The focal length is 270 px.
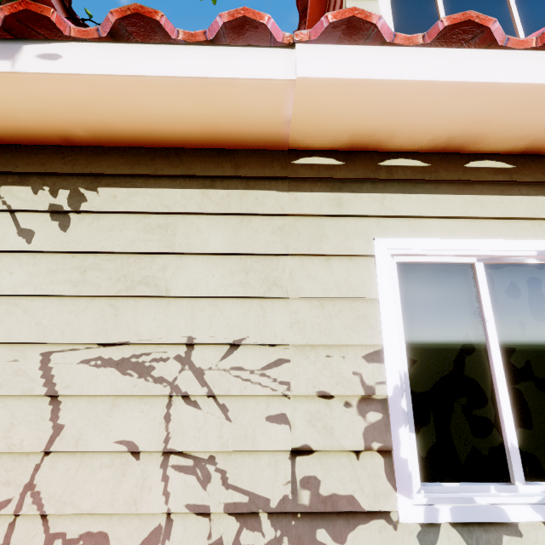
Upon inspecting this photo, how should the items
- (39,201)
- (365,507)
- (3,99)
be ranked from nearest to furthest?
(365,507) → (3,99) → (39,201)

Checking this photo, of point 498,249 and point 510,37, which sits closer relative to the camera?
point 510,37

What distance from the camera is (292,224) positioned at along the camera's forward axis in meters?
1.62

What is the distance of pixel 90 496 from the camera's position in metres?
1.26

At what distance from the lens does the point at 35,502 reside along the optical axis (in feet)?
4.08

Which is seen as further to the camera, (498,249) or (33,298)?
(498,249)

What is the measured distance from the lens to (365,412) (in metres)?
1.38

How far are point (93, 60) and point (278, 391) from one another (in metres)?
1.82

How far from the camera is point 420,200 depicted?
5.50 feet

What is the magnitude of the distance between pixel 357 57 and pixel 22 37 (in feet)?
5.68

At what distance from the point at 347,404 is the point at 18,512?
5.22 ft

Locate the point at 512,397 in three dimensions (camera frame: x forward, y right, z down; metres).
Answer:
(1.46, 1.29, 0.67)

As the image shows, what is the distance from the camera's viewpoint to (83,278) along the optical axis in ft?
4.93

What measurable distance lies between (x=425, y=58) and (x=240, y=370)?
1.79 metres

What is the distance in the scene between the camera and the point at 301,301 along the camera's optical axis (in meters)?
1.51

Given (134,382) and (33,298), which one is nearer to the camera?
(134,382)

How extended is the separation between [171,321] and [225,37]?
1.57 meters

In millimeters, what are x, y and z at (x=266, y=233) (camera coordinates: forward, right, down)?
(1599, -32, -227)

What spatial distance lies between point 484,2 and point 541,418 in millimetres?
3023

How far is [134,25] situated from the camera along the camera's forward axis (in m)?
1.41

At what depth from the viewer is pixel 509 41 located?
4.34 feet

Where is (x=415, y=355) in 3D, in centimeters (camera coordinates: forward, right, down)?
(150, 79, 46)

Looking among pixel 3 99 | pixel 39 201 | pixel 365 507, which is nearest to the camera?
pixel 365 507
